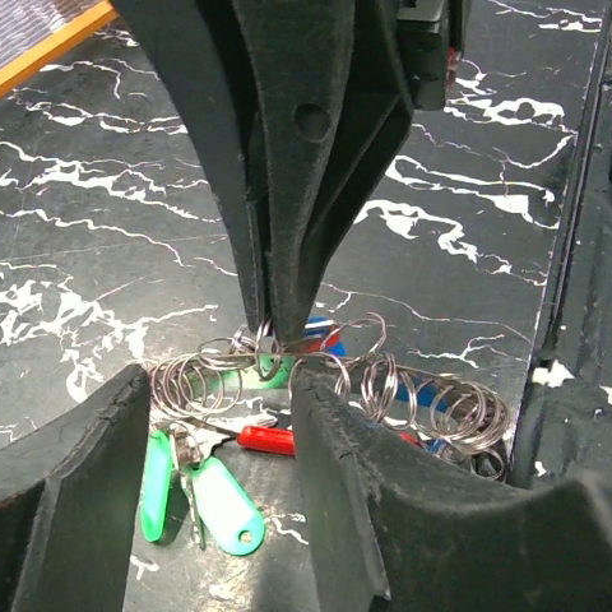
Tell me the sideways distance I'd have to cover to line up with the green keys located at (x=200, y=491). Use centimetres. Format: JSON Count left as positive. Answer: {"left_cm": 0.9}
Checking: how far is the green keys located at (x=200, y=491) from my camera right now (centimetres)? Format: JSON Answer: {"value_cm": 24.6}
